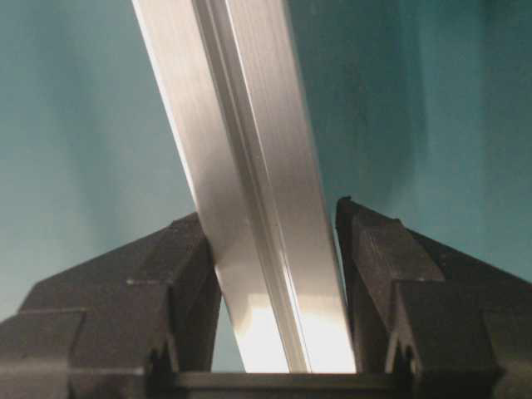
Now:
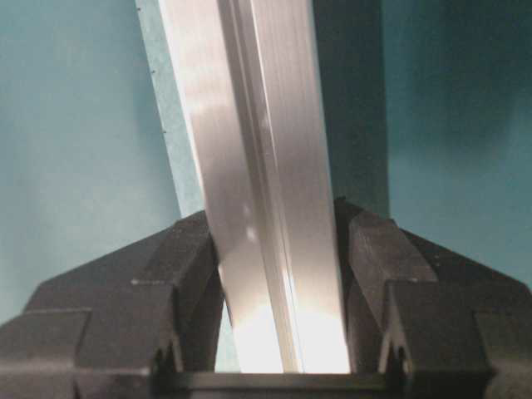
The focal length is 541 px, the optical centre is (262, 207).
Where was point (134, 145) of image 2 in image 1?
hidden
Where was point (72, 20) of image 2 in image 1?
out of view
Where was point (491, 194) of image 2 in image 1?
[446, 111]
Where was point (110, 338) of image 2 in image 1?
on the gripper
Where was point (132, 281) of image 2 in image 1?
on the gripper
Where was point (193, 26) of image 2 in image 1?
out of view
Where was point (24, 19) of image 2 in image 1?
out of view
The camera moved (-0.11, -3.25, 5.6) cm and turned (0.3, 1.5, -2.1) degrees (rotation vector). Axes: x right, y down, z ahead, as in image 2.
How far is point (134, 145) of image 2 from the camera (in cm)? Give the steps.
In image 1: hidden, so can't triangulate
Depth ≈ 17.5 cm
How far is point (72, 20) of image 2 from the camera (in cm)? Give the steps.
In image 1: out of view, so can't triangulate
Depth ≈ 15.9 cm
